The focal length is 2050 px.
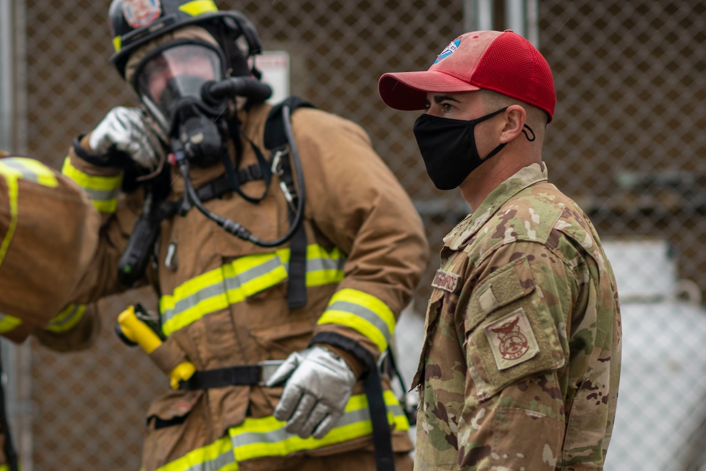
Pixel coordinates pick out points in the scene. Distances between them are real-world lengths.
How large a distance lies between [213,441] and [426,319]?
64.0 inches

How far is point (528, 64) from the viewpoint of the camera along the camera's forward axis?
4.15m

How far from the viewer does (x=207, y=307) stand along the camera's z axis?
5746 millimetres

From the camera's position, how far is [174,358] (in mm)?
5841

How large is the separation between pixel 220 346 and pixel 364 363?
1.72ft

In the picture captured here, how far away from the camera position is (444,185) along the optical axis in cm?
430

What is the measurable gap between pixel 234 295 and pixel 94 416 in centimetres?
411

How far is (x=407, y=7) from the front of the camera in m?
10.2

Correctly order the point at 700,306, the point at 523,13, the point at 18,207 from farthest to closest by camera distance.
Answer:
the point at 700,306, the point at 523,13, the point at 18,207

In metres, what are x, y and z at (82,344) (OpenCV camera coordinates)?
(-0.91, 0.37, 6.86)

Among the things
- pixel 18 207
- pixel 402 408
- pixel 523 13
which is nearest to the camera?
pixel 18 207

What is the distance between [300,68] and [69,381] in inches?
74.6

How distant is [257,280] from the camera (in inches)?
224

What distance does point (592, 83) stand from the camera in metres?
10.4

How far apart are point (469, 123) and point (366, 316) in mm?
1300

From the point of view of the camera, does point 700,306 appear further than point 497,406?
Yes

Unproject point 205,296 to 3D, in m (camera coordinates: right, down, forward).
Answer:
(-0.42, 0.17, 5.77)

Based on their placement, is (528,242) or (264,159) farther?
(264,159)

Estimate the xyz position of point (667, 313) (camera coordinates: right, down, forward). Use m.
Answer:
(1.34, 0.33, 8.79)

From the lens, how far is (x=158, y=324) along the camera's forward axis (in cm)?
612

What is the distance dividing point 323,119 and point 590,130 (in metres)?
4.51

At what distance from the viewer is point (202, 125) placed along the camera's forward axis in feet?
19.0

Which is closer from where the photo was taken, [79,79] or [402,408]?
[402,408]
